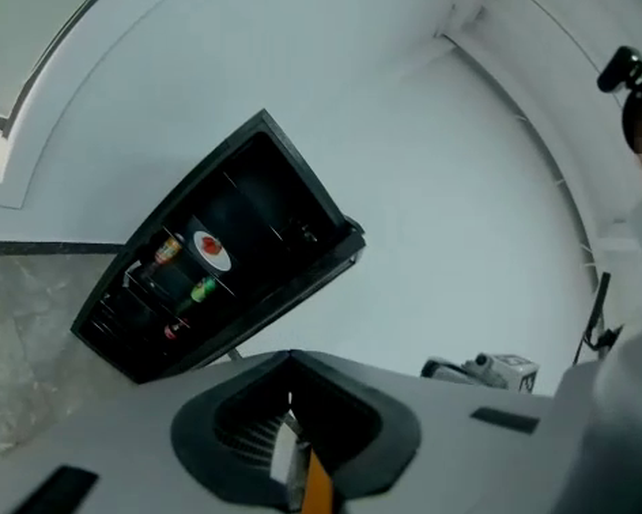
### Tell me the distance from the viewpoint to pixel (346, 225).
52.2 centimeters

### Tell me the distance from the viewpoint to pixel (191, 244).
50.0 centimeters

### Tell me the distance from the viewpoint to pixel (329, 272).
51.2 centimeters

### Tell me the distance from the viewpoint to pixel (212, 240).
58.0 centimeters

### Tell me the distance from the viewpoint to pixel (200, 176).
38.8 centimeters

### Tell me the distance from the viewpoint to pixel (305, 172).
45.5 centimeters

